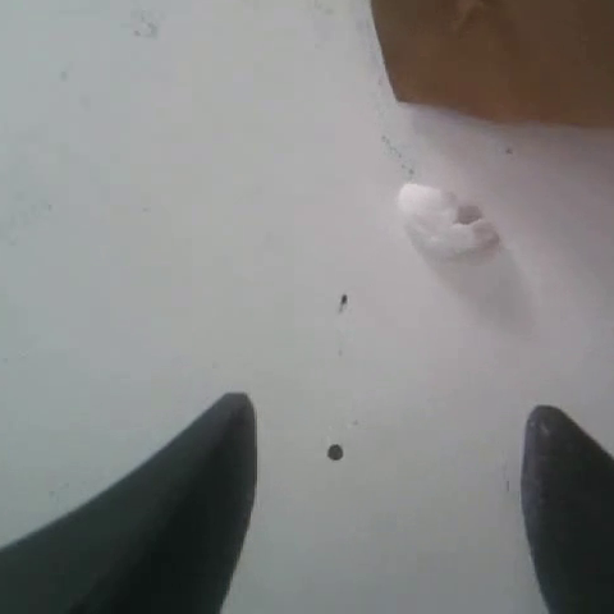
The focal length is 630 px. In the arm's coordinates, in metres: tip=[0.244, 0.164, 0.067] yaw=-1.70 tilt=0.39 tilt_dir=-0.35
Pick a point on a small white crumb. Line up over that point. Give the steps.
Small white crumb: pixel (445, 227)
Going straight down, the gripper lands at: (371, 397)
Gap right in the picture: about 0.020 m
Gap up in the picture: about 0.048 m
Picture right, in the arm's axes = (cos(yaw), sin(yaw)) = (cos(-1.70), sin(-1.70)) = (-0.129, -0.992)
Picture up, in the arm's axes = (-sin(yaw), cos(yaw)) = (0.992, -0.129)
Move = gap right * picture right + gap up * picture up = 0.020 * (-0.129, -0.992) + 0.048 * (0.992, -0.129) = (0.045, -0.026) m
New position = tip + move = (0.244, 0.164) + (0.045, -0.026) = (0.289, 0.138) m
Length of the move = sqrt(0.045^2 + (-0.026)^2) = 0.052 m
Lined up before the move (within 0.02 m)? 0.052 >= 0.02, so no
